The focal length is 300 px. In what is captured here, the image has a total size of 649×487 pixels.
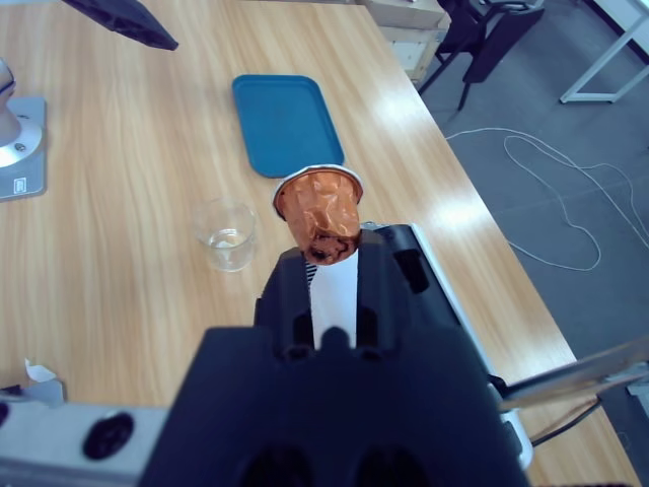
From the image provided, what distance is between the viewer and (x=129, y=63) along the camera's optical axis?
53.7 cm

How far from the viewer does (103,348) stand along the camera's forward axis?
0.352 metres

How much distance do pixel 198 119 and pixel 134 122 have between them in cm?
9.8

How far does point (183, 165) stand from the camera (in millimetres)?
476

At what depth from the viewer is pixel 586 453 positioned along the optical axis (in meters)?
0.432

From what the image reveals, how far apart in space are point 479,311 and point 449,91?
6.730 ft

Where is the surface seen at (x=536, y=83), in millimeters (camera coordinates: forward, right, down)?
(2378, 1633, -1396)

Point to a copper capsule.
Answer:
[321,208]

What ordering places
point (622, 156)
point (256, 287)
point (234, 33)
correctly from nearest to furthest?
point (256, 287) → point (234, 33) → point (622, 156)

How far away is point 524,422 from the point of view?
430mm

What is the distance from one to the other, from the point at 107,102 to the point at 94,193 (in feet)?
0.594

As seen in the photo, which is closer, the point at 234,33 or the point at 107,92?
the point at 107,92

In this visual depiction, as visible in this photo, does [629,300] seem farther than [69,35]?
Yes

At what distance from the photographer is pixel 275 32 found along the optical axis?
66.5 cm

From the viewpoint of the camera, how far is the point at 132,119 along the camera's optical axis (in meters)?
0.490

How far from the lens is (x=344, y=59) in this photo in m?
0.684

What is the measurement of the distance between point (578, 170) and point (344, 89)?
7.091ft

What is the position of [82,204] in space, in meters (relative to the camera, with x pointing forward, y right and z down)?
(0.416, -0.349, -0.075)
